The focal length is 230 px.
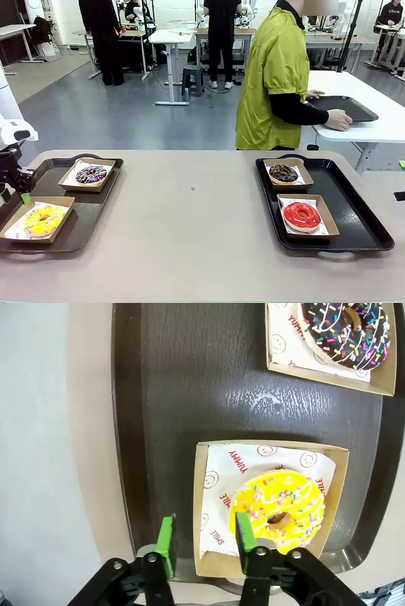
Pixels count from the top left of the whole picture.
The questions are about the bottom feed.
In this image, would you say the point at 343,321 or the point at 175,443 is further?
the point at 175,443

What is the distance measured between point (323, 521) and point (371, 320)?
196mm

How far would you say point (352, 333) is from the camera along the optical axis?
0.132 metres

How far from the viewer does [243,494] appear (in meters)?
0.190

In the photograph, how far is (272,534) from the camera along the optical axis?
0.652ft

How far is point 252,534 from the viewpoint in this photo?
0.117 metres

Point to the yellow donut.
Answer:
[279, 507]

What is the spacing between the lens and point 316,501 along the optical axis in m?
0.185

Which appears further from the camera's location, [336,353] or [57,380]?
[57,380]

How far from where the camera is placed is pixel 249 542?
0.362 feet

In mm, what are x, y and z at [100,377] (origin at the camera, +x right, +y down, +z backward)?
(-101, -79, -202)

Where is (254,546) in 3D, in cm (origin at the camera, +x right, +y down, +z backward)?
(2.6, 4.4, -10.5)

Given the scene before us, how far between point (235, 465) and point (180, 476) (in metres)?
0.061

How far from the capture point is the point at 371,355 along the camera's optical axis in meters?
0.136

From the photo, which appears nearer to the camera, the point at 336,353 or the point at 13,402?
the point at 336,353

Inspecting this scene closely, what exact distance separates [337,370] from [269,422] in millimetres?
84

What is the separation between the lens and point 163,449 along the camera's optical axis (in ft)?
0.718

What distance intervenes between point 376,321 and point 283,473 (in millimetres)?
161
